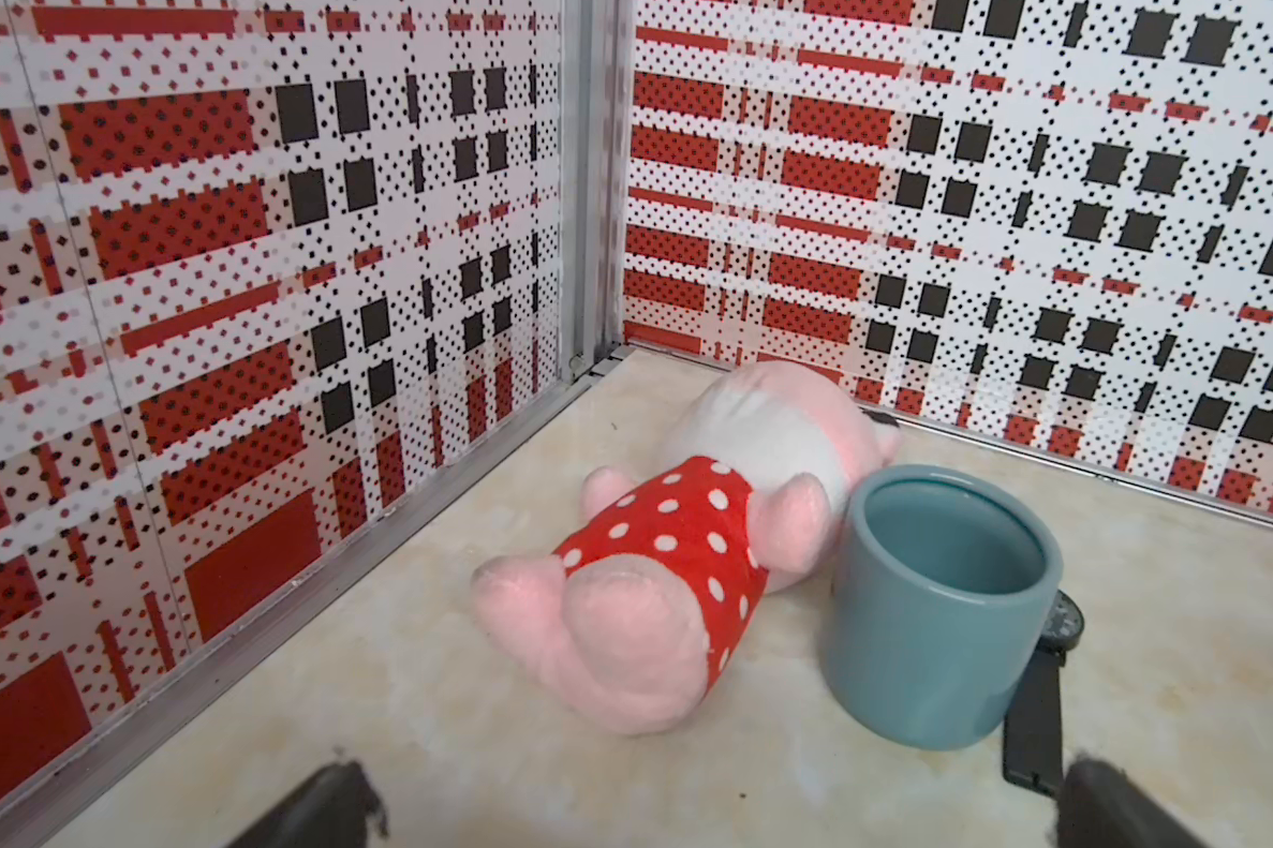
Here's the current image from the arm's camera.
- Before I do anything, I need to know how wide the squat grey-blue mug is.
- roughly 7.1 centimeters
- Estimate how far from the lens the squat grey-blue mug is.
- roughly 25.4 centimeters
